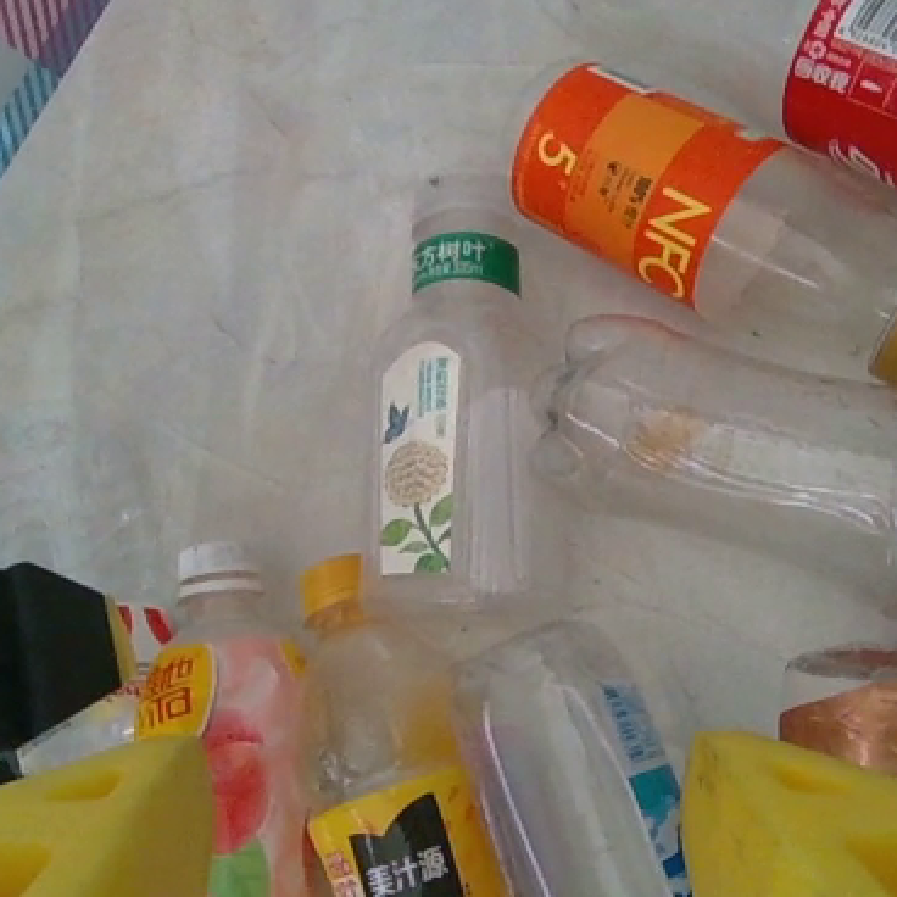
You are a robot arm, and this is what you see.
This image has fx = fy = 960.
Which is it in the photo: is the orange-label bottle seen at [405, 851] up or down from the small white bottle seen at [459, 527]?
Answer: down
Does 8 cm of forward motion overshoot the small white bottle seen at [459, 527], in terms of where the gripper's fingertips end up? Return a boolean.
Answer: false
